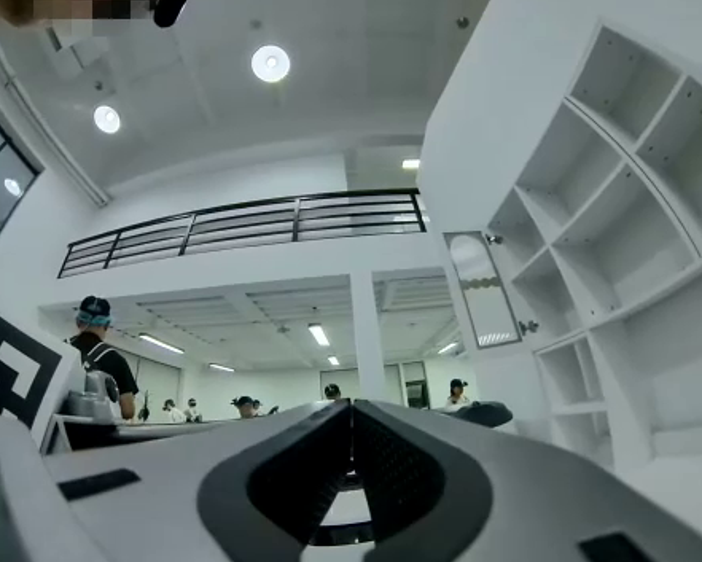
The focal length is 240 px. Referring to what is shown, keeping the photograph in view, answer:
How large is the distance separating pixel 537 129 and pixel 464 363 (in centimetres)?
688.4

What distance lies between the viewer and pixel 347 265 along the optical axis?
2.338m

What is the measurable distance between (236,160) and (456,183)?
358.3 cm

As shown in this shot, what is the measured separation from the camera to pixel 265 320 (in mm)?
3576

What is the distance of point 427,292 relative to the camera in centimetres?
327.8

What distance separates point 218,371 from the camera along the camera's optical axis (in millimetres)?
5337

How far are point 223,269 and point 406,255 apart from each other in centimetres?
191.2

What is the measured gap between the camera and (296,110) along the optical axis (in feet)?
12.571

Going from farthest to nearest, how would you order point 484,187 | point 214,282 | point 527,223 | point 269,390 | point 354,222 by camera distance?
point 269,390 → point 354,222 → point 214,282 → point 484,187 → point 527,223

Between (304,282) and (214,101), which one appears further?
(214,101)

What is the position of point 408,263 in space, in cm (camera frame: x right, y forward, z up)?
(56.6, 233.4, 17.5)

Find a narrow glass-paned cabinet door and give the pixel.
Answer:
(484, 287)

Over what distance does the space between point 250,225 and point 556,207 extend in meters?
2.965

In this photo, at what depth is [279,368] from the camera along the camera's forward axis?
5.507 m

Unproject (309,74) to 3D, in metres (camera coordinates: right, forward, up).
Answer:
(-0.706, 3.341, 3.517)

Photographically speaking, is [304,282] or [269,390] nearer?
[304,282]

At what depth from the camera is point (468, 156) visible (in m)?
1.588

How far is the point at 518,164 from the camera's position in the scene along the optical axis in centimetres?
108.4
